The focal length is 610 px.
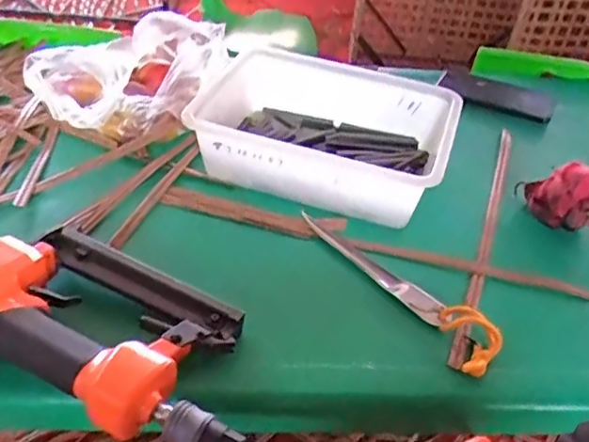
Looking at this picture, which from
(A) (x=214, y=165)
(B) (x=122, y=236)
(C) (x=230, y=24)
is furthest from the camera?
(C) (x=230, y=24)

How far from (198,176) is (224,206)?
5.9 cm

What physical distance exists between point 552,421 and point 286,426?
0.21 m

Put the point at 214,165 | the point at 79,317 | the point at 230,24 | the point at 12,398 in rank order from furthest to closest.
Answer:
the point at 230,24
the point at 214,165
the point at 79,317
the point at 12,398

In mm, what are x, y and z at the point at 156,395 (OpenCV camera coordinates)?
(-95, 121, 424)

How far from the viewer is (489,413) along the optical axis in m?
0.48

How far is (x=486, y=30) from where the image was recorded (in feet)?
6.08

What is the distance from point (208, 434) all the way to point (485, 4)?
5.797 ft

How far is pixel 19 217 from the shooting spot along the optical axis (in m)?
0.59

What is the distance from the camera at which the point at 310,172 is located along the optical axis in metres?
0.60

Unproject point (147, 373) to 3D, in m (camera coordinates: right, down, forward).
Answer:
(-0.102, 0.106, 0.424)

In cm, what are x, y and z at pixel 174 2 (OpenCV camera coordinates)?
(-42.9, -78.2, 219.1)

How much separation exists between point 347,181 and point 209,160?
15.3 centimetres

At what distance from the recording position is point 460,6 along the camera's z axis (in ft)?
6.10

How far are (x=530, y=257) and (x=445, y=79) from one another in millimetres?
304

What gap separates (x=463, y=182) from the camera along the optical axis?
0.68 metres

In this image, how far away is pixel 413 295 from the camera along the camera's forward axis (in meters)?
0.54

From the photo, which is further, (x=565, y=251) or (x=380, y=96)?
(x=380, y=96)

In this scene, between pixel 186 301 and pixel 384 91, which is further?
pixel 384 91

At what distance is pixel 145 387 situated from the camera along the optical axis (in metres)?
0.42

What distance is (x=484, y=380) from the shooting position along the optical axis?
48.9cm

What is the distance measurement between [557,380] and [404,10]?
1650mm

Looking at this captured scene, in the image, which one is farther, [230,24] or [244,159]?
[230,24]
